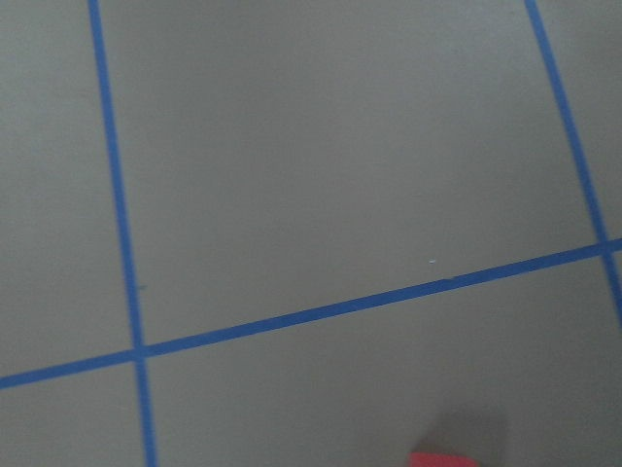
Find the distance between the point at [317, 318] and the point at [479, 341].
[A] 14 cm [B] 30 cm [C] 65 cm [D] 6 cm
[A]
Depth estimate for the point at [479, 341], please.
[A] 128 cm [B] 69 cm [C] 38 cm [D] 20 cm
[C]
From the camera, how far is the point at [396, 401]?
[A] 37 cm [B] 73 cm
[A]
